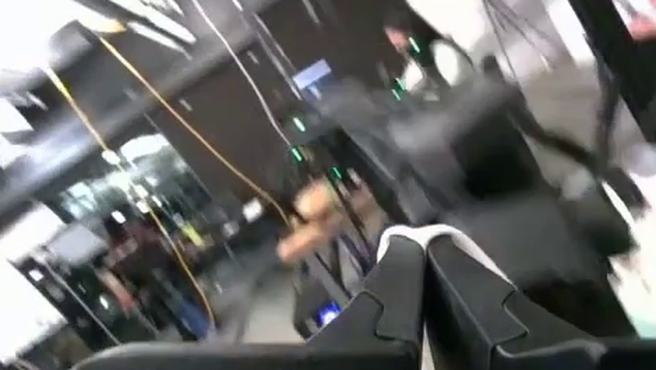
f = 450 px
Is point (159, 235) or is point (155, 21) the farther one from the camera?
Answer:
point (159, 235)
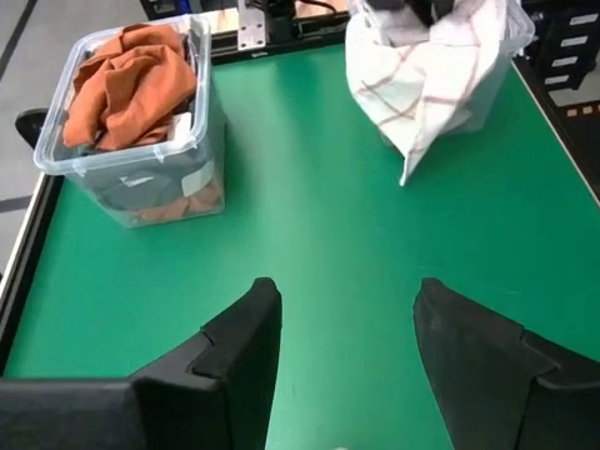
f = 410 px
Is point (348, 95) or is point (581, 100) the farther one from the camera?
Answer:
point (581, 100)
